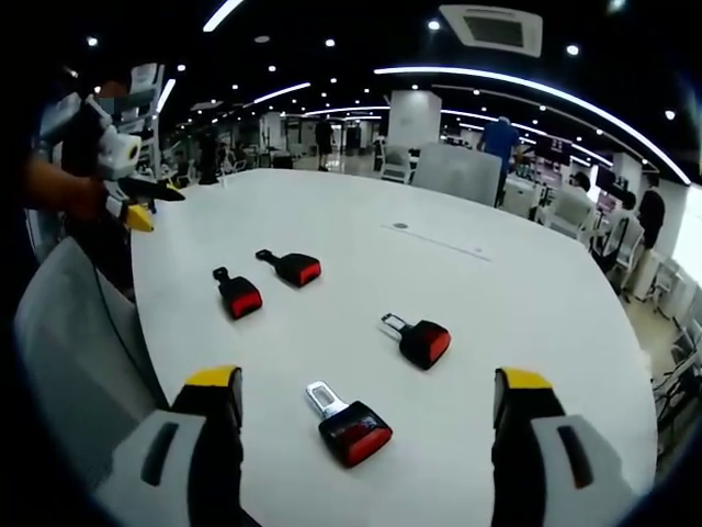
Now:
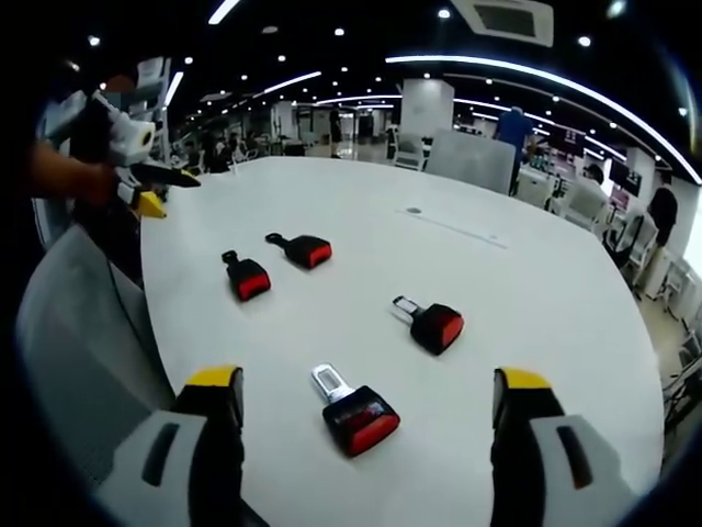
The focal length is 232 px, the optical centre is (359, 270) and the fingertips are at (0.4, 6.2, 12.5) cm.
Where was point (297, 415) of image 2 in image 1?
[294, 429]
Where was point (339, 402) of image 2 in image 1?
[333, 417]
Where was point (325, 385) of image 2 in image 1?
[319, 402]
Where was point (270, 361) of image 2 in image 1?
[265, 378]
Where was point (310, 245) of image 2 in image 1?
[301, 263]
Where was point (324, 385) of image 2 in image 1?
[318, 402]
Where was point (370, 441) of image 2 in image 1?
[365, 453]
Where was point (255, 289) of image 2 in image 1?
[247, 307]
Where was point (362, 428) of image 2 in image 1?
[357, 440]
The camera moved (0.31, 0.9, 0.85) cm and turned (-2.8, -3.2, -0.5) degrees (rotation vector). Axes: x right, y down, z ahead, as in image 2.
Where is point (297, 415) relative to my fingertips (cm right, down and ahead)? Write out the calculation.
In image 1: (294, 429)
Lens distortion: too large to triangulate
Estimated depth ≈ 16.8 cm
Right of the camera ≈ -5.4 cm
Down from the camera ≈ 12.6 cm
From the fingertips = (right, down, depth) - fingertips = (-5.4, 12.6, 16.8) - (0.4, 6.2, 12.5) = (-5.8, 6.4, 4.3) cm
Between the fingers? no
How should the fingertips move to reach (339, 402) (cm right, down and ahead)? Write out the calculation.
In image 1: (333, 417)
Lens distortion: too large to triangulate
Estimated depth ≈ 15.9 cm
Right of the camera ≈ -1.5 cm
Down from the camera ≈ 10.2 cm
From the fingertips = (right, down, depth) - fingertips = (-1.5, 10.2, 15.9) - (0.4, 6.2, 12.5) = (-1.9, 4.0, 3.4) cm
Between the fingers? no
